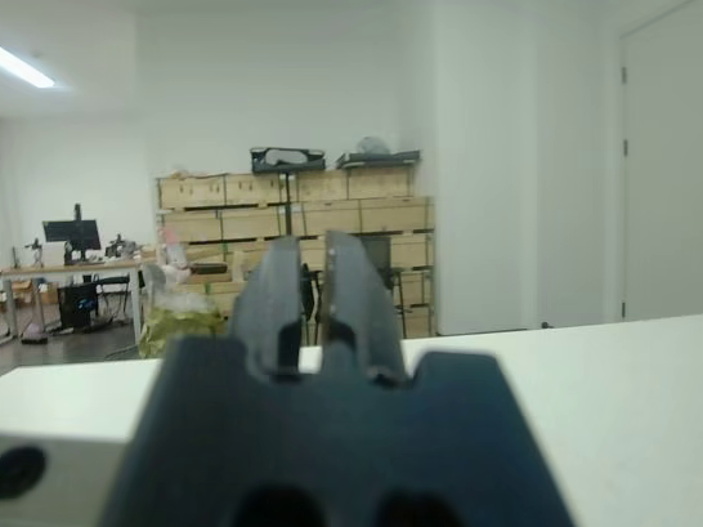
depth to the surface at x=583, y=387 ... 0.5 meters
depth at the surface at x=668, y=431 ... 0.4 meters
camera-to-surface at x=267, y=83 distance ... 2.8 meters
straight-line distance the surface at x=267, y=83 to the surface at x=484, y=179 ... 1.7 meters
